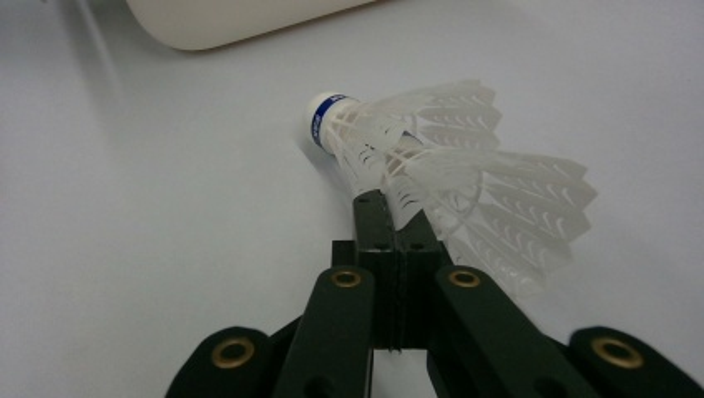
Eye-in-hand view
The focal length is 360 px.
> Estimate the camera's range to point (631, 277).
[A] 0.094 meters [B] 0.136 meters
[B] 0.136 meters
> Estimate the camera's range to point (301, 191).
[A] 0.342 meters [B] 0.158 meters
[B] 0.158 meters
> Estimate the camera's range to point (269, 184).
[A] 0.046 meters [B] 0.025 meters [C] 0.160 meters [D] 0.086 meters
[C] 0.160 meters
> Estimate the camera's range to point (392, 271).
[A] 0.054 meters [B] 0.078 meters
[B] 0.078 meters
